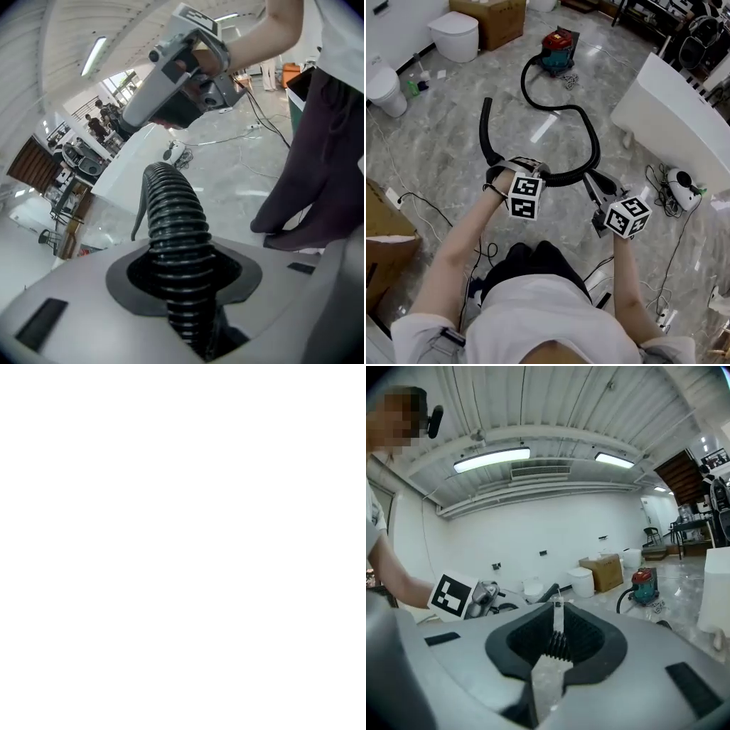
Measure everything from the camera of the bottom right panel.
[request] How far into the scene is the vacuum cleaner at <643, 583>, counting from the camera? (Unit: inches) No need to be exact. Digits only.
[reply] 42
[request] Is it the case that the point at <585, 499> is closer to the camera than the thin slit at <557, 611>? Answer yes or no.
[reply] no
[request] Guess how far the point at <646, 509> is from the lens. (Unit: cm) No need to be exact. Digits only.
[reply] 347
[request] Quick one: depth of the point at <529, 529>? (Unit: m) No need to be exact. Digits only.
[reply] 2.62
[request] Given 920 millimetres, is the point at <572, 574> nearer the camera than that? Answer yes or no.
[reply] no
